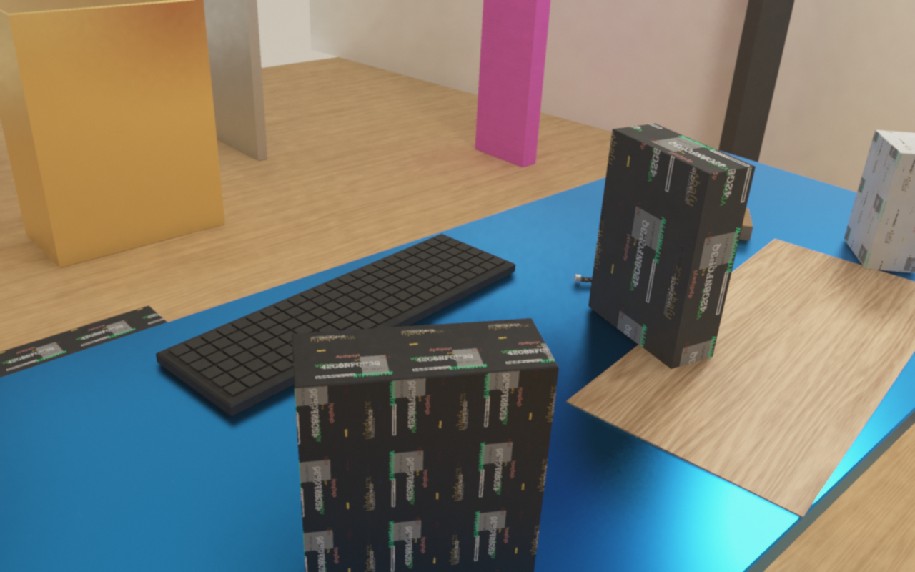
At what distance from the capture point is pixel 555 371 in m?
0.505

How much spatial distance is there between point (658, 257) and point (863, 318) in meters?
0.320

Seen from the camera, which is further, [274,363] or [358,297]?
[358,297]

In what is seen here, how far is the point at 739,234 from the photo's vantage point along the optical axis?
834mm

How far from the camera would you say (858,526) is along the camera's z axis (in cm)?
187.2

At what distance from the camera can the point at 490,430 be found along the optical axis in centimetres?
51.7

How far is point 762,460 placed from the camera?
2.463 ft

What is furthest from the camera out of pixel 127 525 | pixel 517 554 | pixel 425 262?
pixel 425 262

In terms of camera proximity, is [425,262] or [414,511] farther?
[425,262]

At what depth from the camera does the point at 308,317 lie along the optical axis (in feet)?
2.987

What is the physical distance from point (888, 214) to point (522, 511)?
782 millimetres

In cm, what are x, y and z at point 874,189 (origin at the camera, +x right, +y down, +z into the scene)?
(56.5, -13.1, 111.4)

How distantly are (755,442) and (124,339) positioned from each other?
655 mm

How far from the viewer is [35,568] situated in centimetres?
60.7

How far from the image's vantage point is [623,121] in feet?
14.455

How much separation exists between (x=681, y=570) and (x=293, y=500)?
31.5 centimetres

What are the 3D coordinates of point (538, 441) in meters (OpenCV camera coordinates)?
(0.052, 0.100, 0.529)
